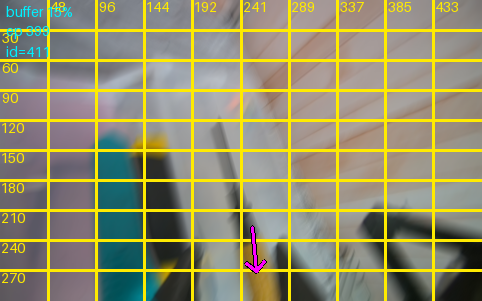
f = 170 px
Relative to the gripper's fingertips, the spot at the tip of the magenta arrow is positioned 0.017 m right, 0.043 m down and 0.016 m forward.
